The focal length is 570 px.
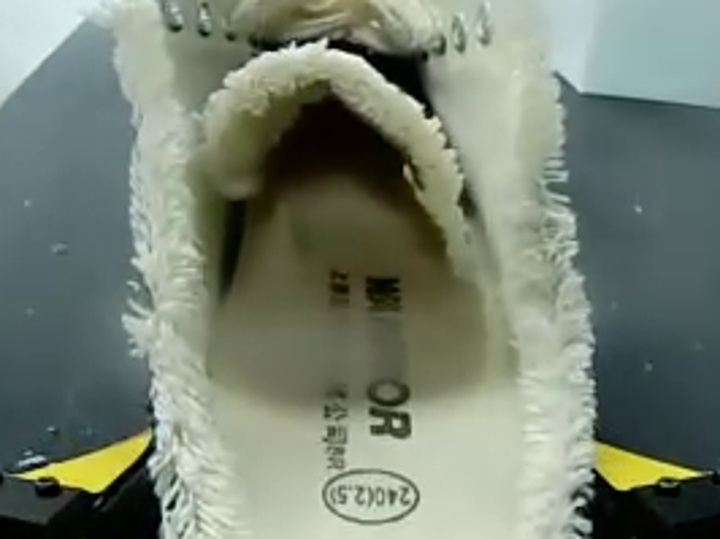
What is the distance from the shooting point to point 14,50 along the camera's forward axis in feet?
4.37

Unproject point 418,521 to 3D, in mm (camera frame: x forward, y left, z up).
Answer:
(94, -10, -44)

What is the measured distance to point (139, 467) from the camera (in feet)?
0.30

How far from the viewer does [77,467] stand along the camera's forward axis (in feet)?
0.28

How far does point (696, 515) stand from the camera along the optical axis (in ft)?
0.21

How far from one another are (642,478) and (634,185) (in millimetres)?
196

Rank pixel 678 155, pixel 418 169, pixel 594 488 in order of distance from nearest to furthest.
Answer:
pixel 594 488
pixel 418 169
pixel 678 155

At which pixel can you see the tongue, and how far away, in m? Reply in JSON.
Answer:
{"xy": [339, 85], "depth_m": 0.109}

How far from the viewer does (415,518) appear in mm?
94

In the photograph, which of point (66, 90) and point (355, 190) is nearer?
point (355, 190)

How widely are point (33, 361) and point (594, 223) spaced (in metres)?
0.20

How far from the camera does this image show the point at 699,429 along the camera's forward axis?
13.8 centimetres

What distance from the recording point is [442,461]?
104mm

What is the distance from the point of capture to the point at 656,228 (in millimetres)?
218

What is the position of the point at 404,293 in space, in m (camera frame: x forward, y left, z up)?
(0.140, -0.011, -0.006)

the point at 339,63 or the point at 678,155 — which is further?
the point at 678,155

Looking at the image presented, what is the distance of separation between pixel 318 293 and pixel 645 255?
0.14 m

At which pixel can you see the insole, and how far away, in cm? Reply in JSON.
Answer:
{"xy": [355, 388], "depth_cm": 11.8}
